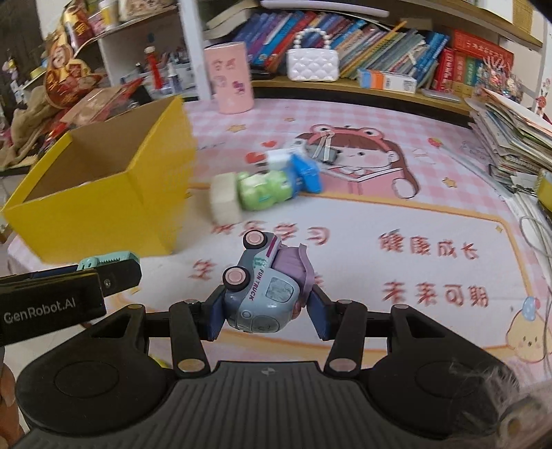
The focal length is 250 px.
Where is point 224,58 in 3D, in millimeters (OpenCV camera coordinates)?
(-88, -357, 450)

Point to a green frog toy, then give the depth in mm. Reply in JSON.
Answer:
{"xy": [266, 190], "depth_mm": 299}

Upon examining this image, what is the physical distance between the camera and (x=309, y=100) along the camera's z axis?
0.574 meters

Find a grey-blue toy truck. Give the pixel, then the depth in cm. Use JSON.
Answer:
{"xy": [261, 290], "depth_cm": 11.8}

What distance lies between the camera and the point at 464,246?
252mm

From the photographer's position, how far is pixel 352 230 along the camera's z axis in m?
0.288

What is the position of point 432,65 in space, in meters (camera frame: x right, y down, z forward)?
(0.439, -0.429, 0.469)

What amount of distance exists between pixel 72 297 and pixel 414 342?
11.7 centimetres

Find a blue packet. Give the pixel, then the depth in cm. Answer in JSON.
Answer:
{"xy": [306, 170], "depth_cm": 30.7}

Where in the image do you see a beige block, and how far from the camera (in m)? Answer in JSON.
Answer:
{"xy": [225, 199], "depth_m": 0.283}

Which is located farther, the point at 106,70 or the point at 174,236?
the point at 106,70

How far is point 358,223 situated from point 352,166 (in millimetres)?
120

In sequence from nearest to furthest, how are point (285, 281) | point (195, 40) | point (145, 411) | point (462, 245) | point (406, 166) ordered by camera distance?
point (145, 411)
point (285, 281)
point (462, 245)
point (406, 166)
point (195, 40)

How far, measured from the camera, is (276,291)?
11.8cm

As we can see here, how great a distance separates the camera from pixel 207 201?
0.344m

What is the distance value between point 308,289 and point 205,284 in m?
0.160

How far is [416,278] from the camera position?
236mm

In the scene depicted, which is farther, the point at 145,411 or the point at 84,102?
the point at 84,102

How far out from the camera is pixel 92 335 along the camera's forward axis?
6.5 centimetres

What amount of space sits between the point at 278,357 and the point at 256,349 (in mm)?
21

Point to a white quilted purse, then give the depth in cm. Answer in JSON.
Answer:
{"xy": [312, 64], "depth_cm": 52.6}

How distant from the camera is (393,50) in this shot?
48.3 centimetres

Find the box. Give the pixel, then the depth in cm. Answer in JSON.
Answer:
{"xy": [104, 204], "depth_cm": 22.4}
